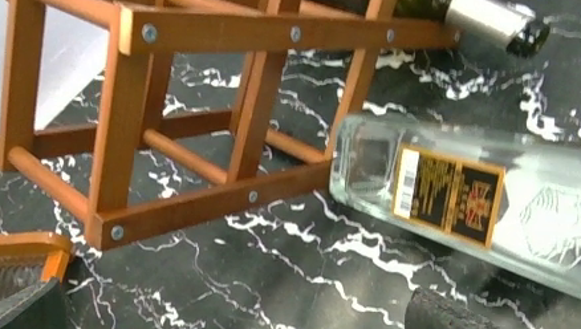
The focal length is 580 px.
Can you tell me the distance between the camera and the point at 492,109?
46.3 cm

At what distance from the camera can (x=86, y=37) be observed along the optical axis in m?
0.65

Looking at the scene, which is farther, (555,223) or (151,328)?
(151,328)

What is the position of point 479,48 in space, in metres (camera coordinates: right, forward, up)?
(0.155, 0.504, 0.094)

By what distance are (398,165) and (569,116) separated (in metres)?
0.17

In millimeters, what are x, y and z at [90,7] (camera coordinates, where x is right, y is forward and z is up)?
(-97, 280, 76)

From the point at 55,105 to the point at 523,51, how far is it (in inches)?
18.70

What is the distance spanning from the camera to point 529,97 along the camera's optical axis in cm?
46.0

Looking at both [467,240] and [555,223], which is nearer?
[555,223]

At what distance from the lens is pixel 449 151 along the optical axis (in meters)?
0.32

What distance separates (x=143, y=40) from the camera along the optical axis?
0.869 feet

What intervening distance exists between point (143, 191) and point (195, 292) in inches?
4.97

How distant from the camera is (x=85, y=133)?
397 millimetres

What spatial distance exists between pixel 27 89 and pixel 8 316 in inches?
10.35

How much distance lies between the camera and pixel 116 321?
44.5 cm

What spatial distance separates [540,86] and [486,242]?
0.21m

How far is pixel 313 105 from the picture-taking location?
1.708 feet

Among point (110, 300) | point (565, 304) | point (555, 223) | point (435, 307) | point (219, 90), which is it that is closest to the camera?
point (435, 307)

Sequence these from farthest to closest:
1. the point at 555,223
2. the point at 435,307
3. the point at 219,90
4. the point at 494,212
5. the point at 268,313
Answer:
the point at 219,90, the point at 268,313, the point at 494,212, the point at 555,223, the point at 435,307

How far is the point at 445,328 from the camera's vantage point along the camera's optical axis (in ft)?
0.39

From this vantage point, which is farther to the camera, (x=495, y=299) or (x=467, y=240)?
(x=495, y=299)

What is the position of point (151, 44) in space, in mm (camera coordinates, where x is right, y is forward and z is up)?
(-65, 268, 55)

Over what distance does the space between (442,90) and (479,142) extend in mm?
184
